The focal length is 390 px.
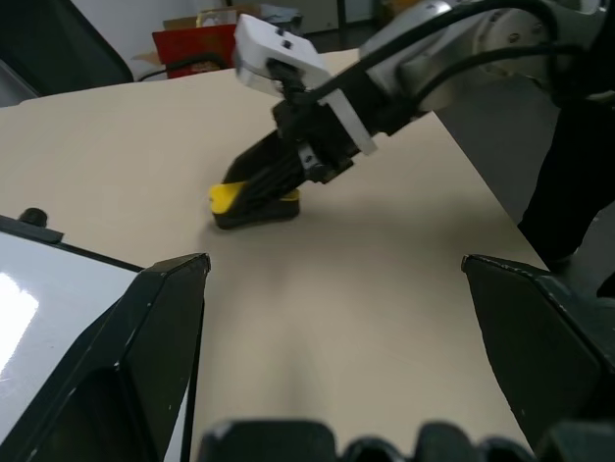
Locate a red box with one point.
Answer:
(203,45)

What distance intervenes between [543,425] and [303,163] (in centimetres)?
22.1

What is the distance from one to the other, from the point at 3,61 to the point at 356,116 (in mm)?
1059

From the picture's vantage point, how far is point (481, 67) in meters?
0.241

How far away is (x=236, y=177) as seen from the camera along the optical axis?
0.309 meters

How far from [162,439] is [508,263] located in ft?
0.261

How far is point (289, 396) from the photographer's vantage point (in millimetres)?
222

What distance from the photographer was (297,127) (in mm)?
249

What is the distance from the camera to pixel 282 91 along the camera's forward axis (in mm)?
255

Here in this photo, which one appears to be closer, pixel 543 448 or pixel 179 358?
pixel 543 448

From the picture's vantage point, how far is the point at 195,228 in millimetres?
333

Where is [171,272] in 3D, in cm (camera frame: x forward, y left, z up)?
(7.7, 2.7, -0.8)

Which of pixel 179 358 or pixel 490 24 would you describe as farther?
pixel 490 24

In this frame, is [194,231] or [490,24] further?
[194,231]

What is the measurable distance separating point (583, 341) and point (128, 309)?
7.5 centimetres

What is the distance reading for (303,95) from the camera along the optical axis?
241 millimetres

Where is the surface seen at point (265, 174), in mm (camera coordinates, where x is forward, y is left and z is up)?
(288, 31, 42)

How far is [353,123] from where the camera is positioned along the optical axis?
0.818 feet
